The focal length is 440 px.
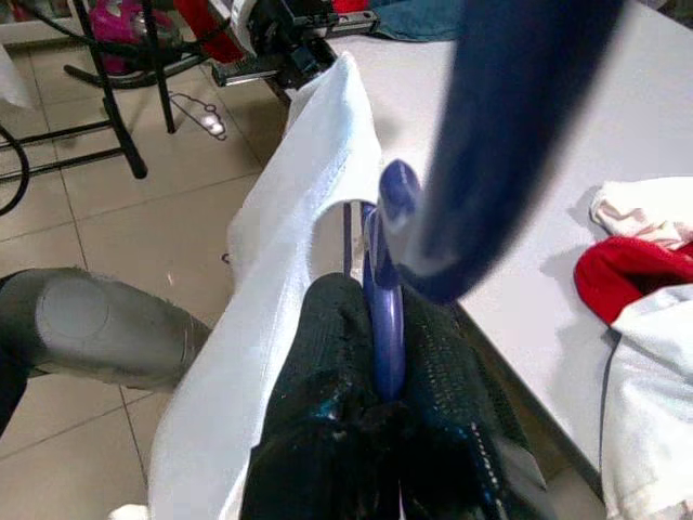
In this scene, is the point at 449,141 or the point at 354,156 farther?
the point at 354,156

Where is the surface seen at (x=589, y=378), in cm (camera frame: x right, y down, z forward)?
(16.8, 8.5, 29.9)

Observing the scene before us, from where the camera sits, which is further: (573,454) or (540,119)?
(573,454)

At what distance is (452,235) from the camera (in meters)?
0.069

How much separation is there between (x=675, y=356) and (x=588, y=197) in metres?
0.201

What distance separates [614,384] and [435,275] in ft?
0.895

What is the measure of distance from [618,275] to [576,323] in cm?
4.9

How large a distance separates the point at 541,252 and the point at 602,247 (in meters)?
0.046

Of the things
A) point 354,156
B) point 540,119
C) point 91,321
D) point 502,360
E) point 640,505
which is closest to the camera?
point 540,119

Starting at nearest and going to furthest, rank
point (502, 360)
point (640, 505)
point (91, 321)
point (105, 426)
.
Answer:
point (640, 505) → point (502, 360) → point (91, 321) → point (105, 426)

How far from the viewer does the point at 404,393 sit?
6.4cm

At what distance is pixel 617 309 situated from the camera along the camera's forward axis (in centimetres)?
32.2

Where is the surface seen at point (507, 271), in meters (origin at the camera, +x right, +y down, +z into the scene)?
(0.128, 0.013, 0.347)

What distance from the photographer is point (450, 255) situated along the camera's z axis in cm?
6.9

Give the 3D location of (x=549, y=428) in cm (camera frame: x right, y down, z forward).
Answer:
(13.2, 11.3, 28.2)

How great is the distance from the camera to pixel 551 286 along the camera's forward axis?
0.344 meters

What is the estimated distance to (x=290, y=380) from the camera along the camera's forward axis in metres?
0.064

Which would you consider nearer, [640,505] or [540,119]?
[540,119]

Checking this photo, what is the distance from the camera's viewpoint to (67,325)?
0.359 meters

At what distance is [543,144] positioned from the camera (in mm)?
57

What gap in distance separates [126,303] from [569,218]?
0.419 m

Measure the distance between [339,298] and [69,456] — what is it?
1.040m

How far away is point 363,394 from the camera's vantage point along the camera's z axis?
0.204 ft
